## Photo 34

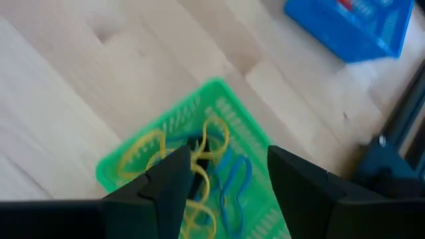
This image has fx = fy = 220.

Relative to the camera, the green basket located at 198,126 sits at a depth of twenty centimetres.
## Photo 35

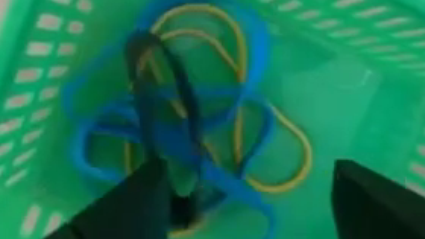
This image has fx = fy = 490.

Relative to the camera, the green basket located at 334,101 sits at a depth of eighteen centimetres.
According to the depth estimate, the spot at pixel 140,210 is eight centimetres from the camera.
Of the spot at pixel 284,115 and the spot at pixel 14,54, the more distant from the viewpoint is the spot at pixel 284,115.
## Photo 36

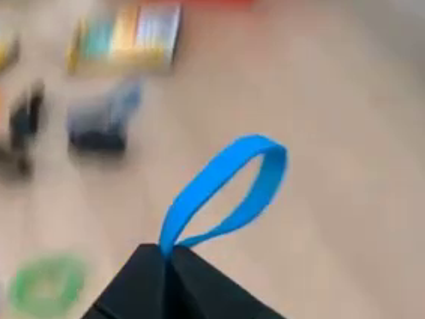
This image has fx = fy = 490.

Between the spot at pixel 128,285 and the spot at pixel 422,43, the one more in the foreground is the spot at pixel 128,285.
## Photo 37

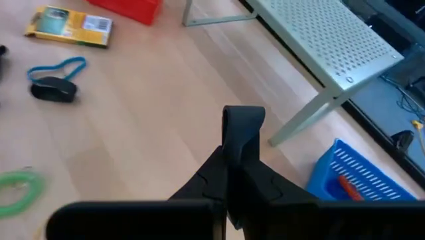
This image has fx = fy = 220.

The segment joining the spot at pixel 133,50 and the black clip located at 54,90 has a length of fifteen centimetres.
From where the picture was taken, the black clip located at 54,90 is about twenty-seven centimetres away.
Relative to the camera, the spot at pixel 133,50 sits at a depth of thirty-seven centimetres.
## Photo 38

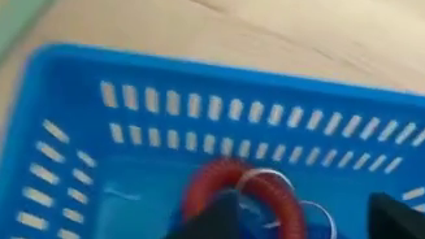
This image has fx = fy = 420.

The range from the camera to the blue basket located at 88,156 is sixteen centimetres.
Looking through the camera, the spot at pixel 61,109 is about fourteen centimetres away.
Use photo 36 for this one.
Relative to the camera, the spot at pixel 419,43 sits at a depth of forty-seven centimetres.
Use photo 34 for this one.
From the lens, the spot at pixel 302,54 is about twenty-eight centimetres away.
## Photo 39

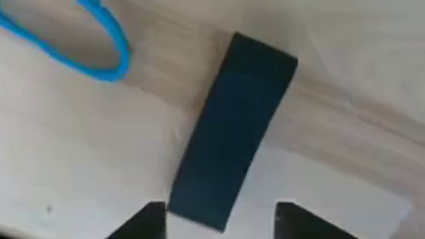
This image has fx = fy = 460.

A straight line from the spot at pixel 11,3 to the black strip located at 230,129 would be seven centimetres long.
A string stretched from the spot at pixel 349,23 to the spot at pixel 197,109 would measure five centimetres.
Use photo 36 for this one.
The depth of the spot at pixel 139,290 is eight centimetres.
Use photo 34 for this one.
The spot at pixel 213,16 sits twenty-five centimetres from the camera.
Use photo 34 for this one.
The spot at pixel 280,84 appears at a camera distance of twenty-six centimetres.
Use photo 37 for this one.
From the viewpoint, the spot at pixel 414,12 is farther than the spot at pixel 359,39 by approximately one hundred eighty-five centimetres.
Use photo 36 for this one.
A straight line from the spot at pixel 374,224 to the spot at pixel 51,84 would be thirty-one centimetres long.
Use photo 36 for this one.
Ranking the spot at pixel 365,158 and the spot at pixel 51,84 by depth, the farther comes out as the spot at pixel 51,84.
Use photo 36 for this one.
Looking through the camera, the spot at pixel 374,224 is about thirty-six centimetres away.
